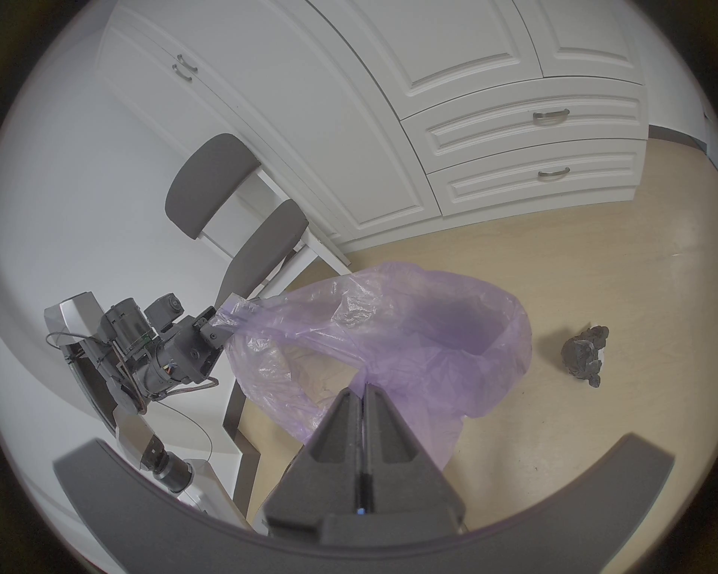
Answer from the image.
Query: Please tell me the depth of pixel 510,136 as seen from the camera.
Result: Looks like 34.5 centimeters.
Query: Camera distance of pixel 387,160?
Result: 52.4 centimeters from the camera.
Query: distance from pixel 243,234 to pixel 387,160?
Result: They're about 82.6 centimeters apart.
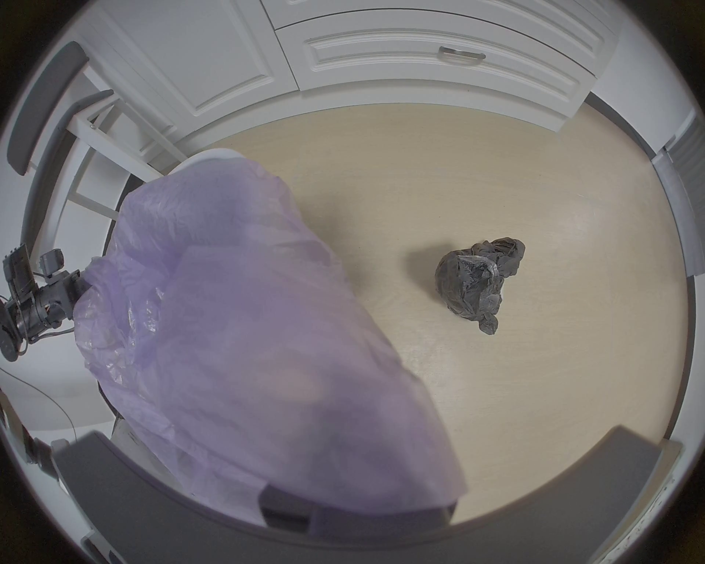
Query: Please tell me the depth of pixel 476,395 as seen from the camera.
Result: Looks like 26.5 centimeters.
Query: Camera distance of pixel 510,295?
Result: 28.2 centimeters from the camera.
Query: distance from pixel 510,295 to pixel 390,264?
Result: They're about 22.8 centimeters apart.
